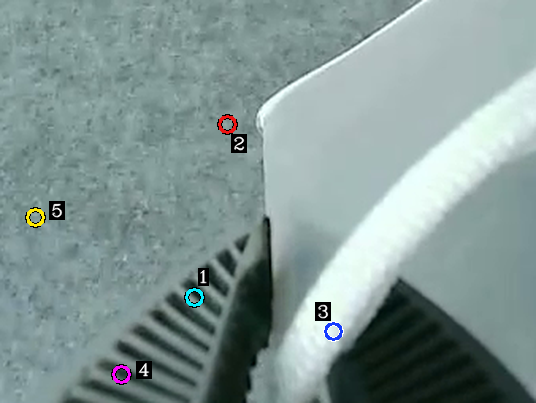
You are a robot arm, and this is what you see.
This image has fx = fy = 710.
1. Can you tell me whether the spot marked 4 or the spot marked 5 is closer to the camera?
The nearer one is the spot marked 4.
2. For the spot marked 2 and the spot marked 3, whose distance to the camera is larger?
The spot marked 2 is deeper.
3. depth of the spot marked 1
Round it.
About 11 centimeters from the camera.
